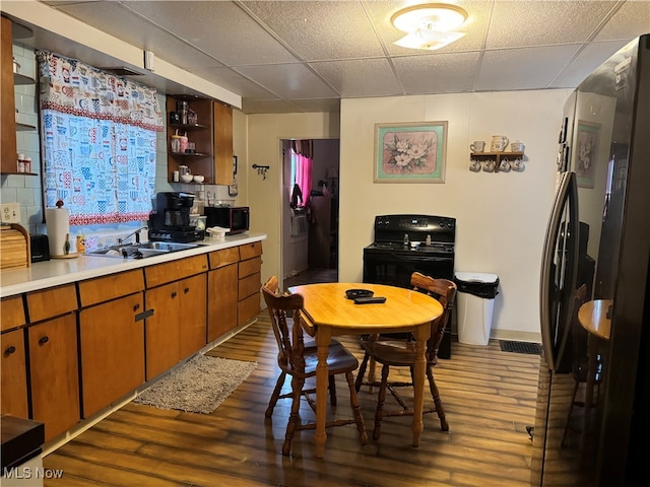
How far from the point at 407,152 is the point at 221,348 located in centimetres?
254

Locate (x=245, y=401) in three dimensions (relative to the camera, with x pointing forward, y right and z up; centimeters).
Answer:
(281, -52, -103)

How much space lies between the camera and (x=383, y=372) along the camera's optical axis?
2.47 m

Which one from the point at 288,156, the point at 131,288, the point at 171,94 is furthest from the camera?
the point at 288,156

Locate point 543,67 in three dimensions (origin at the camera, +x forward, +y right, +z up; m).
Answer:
(3.23, 1.64, 1.32)

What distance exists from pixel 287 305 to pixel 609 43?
102 inches

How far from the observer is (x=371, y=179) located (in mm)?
4379

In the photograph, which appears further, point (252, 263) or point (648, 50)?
point (252, 263)

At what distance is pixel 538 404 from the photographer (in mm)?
1847

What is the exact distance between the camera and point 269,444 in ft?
7.64

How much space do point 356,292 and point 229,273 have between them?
1.56 metres

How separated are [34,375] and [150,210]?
1.90 m

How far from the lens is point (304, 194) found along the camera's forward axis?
695cm

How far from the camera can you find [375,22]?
246 centimetres

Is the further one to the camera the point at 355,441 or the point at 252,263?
the point at 252,263

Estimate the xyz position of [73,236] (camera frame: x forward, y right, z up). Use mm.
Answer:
(2955, -1724, 45)

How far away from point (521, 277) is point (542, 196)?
30.6 inches

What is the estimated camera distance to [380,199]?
4.37m

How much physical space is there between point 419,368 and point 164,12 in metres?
2.36

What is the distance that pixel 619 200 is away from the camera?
1147 millimetres

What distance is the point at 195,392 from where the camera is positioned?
2908 mm

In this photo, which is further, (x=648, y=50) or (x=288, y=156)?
(x=288, y=156)

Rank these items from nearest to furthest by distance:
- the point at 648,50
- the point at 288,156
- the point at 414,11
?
the point at 648,50 < the point at 414,11 < the point at 288,156
